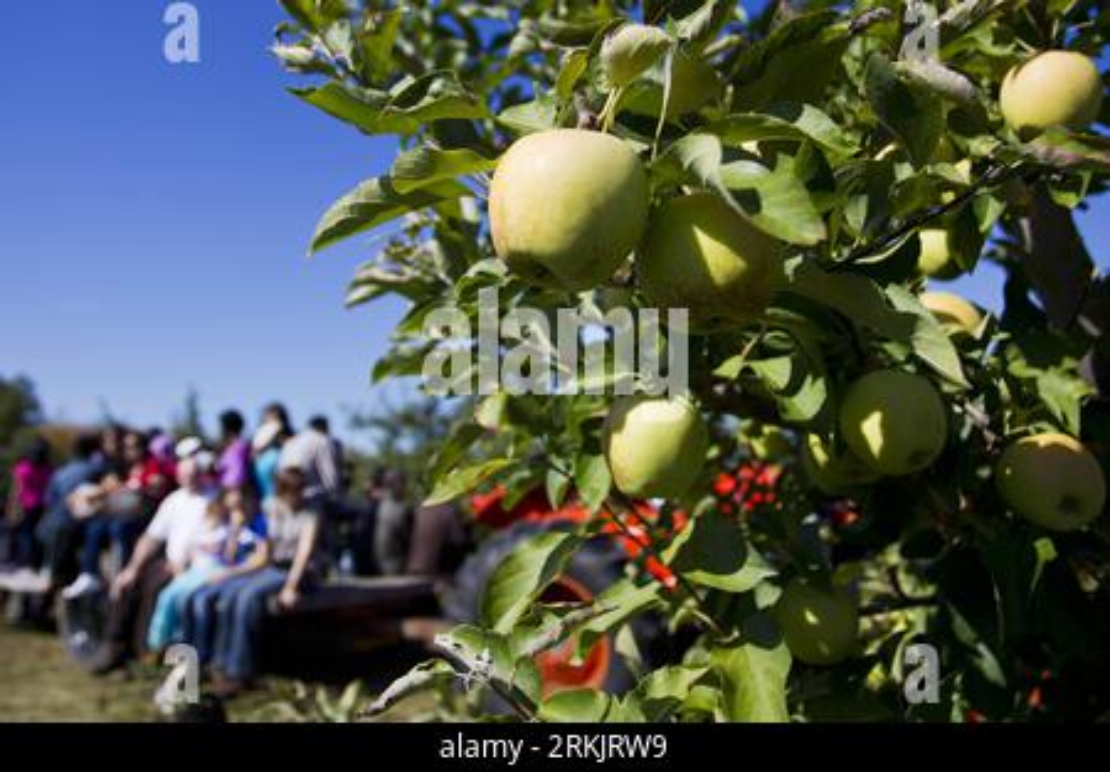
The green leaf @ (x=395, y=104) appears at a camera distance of 78.5 centimeters.
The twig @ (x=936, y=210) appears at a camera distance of 84.1 centimeters.
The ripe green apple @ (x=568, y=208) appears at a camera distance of 71.0 centimeters.
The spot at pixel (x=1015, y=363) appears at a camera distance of 97.3 centimeters.
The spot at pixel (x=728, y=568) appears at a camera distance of 91.3 centimeters.
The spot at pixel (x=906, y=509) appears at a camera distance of 105.7 centimeters.
